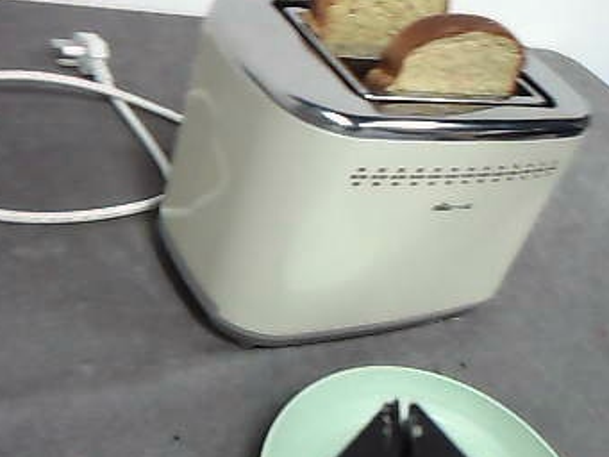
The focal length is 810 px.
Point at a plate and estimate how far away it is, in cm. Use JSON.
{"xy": [325, 416], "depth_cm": 48.2}
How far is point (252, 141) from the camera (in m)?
0.440
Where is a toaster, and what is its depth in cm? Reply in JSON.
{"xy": [334, 207], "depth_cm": 44.9}
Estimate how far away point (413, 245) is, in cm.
50.9
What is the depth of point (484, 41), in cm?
46.4
